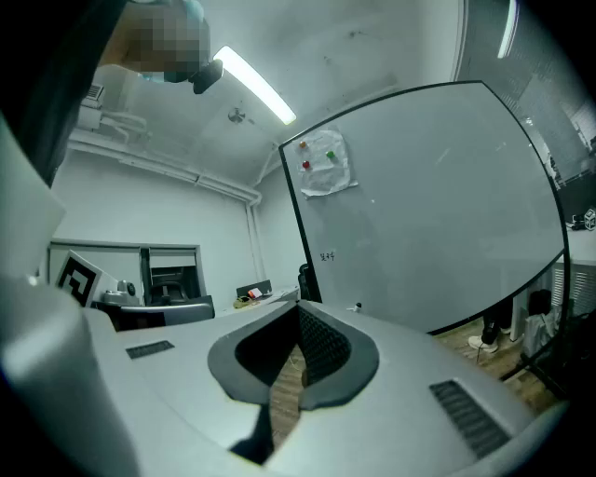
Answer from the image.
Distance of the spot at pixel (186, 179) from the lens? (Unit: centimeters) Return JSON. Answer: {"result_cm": 189.1}
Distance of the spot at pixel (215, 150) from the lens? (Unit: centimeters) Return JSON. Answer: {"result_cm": 225.6}
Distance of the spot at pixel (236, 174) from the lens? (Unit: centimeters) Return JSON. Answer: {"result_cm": 297.9}
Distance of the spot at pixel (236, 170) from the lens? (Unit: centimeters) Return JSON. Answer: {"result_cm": 286.9}
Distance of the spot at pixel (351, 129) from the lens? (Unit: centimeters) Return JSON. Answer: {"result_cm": 45.6}
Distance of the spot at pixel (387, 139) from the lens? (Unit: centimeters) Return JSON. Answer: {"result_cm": 39.5}
